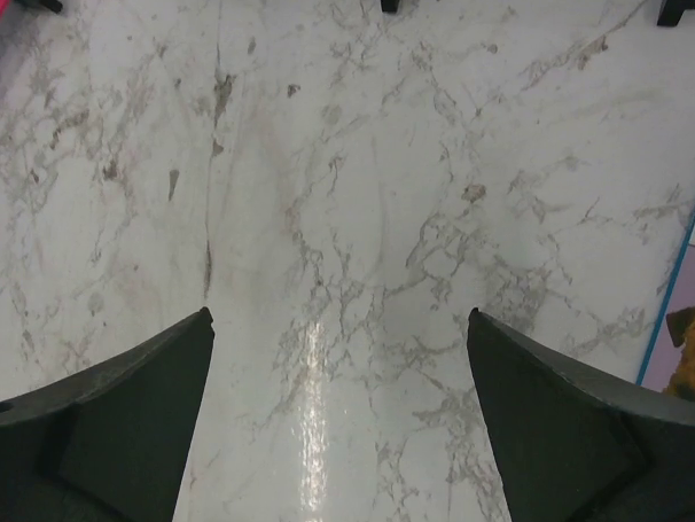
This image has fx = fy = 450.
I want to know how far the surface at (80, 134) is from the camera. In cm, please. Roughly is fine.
32 centimetres
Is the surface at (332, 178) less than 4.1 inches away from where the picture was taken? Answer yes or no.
No
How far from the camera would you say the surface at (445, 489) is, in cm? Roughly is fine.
22 centimetres
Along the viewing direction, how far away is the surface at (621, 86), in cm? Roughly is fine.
23 centimetres
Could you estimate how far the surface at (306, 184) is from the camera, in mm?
264 millimetres
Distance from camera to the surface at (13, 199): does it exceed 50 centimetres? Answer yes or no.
No
